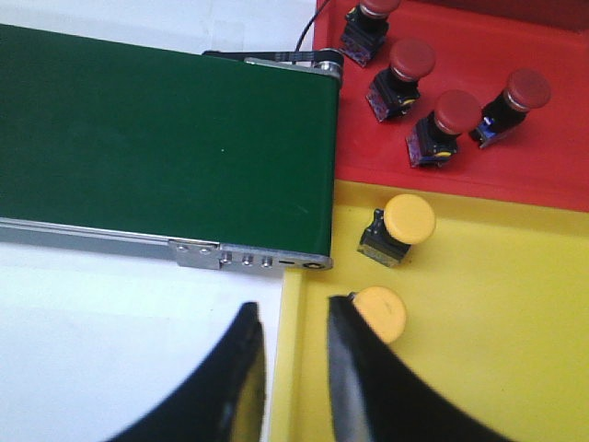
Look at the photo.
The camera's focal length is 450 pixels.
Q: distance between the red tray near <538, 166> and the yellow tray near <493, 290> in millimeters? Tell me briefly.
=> I get 138 millimetres.
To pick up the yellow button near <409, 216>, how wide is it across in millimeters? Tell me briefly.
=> Maybe 36 millimetres.
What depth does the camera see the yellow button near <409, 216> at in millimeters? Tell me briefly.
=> Its depth is about 323 millimetres.
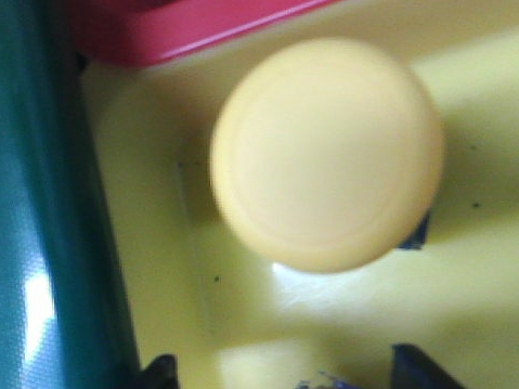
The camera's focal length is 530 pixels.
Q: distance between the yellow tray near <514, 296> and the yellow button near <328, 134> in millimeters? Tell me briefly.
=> I get 93 millimetres.
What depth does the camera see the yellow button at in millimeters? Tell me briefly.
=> Its depth is about 86 millimetres.
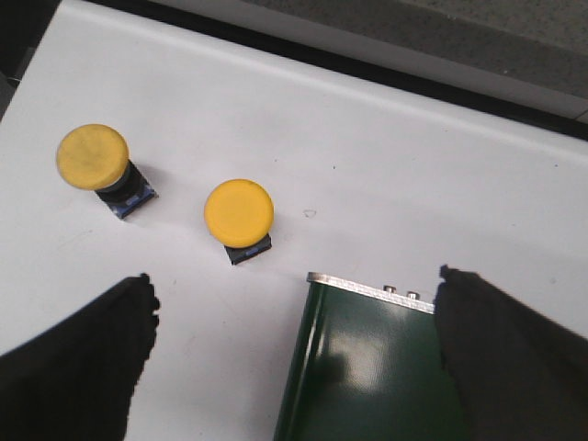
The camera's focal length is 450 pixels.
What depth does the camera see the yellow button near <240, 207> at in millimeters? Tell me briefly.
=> Its depth is about 248 millimetres.
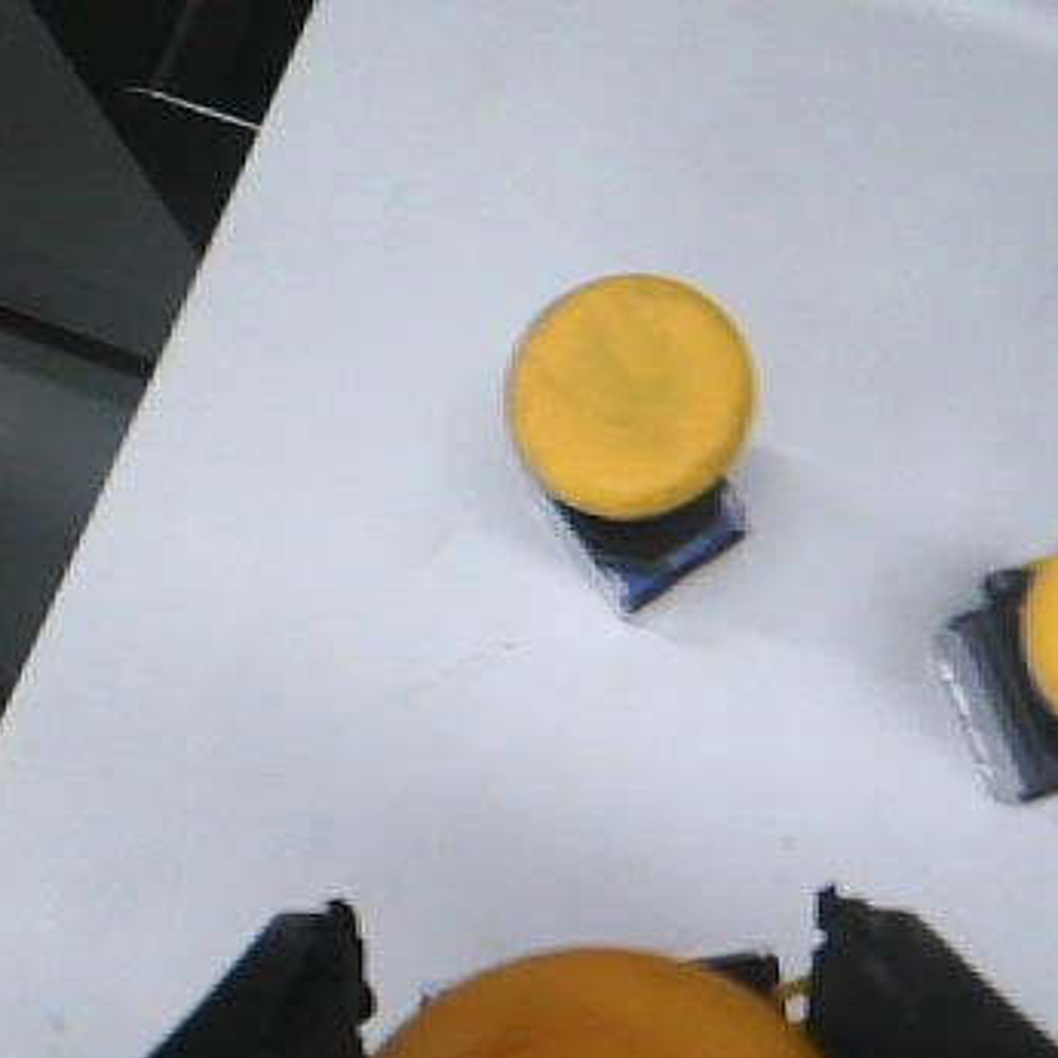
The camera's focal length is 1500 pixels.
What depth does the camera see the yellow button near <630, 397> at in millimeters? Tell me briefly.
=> Its depth is about 227 millimetres.
